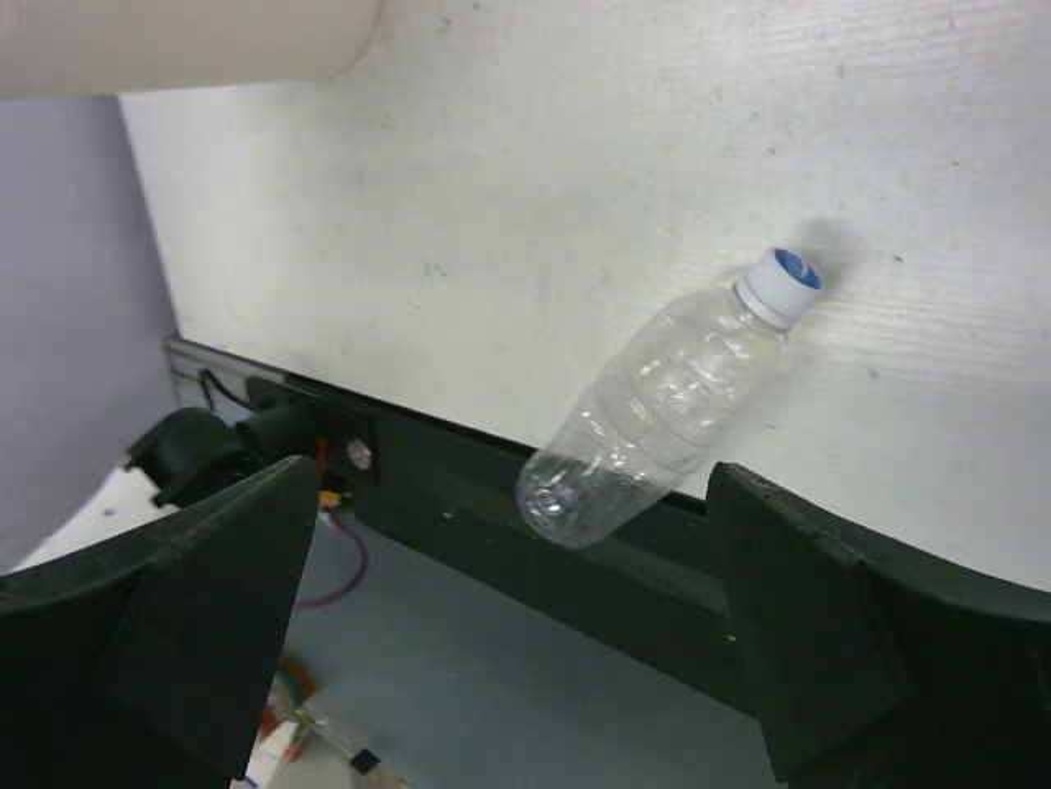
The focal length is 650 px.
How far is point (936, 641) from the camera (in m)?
0.07
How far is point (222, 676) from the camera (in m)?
0.10
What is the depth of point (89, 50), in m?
0.30
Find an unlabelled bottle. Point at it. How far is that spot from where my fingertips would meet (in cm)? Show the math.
Where the fingertips would meet: at (509, 474), depth ≈ 14.9 cm
Unlabelled bottle: at (665, 419), depth ≈ 30.7 cm
Ahead = object depth − fingertip depth = 30.7 − 14.9 = 15.8 cm
Right of the fingertips ≈ 7.1 cm
Down from the fingertips ≈ -0.6 cm
Distance = √(ahead² + right² + down²) = √(15.8² + 7.1² + (-0.6)²) = 17.3 cm
